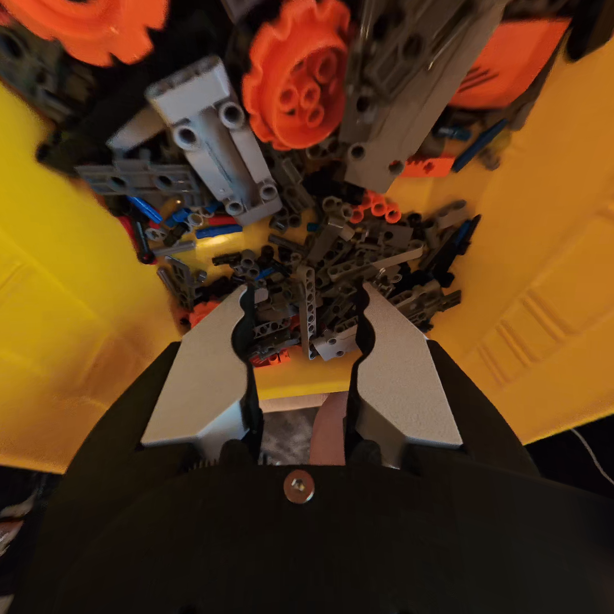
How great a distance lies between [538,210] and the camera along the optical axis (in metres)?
0.108

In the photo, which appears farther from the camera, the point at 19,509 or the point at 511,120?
the point at 19,509

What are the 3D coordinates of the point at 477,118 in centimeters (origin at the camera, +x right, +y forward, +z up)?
(6.8, 10.3, 7.6)

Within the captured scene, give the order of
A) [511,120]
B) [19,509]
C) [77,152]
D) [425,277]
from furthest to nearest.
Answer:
1. [19,509]
2. [425,277]
3. [511,120]
4. [77,152]

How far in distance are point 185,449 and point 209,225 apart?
0.108m

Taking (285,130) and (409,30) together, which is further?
(285,130)

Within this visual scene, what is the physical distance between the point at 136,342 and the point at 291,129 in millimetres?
123

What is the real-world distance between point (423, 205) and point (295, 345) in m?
0.128

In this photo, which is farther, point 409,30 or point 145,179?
point 145,179

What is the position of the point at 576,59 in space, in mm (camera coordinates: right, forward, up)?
(85, 81, 78)

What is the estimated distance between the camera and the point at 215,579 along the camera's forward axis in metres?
0.040

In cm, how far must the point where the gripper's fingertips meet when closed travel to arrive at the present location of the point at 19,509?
313.0

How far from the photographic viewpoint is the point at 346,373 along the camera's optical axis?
0.196 m

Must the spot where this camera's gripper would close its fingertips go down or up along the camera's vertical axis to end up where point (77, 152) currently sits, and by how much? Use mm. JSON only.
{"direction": "up", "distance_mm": 37}

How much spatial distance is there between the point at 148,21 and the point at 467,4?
0.079m

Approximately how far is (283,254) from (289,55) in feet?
0.289

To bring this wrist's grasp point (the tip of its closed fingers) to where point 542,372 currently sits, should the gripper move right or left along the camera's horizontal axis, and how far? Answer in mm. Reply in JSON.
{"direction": "right", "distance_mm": 111}

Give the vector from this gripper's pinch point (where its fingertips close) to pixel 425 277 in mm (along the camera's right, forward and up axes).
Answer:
(80, 19, 5)

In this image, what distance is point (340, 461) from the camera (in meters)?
0.247

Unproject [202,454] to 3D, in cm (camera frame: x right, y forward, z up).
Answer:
(-2.6, 6.5, -3.7)

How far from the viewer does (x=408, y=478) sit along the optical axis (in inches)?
2.01

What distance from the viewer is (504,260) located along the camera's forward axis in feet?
0.425

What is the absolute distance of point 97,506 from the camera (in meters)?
0.051

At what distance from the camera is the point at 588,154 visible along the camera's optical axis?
0.291ft

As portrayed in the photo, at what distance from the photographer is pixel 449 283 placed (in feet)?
0.552

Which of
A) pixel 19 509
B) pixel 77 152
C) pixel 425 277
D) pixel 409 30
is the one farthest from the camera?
pixel 19 509

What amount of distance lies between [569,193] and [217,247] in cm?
15.6
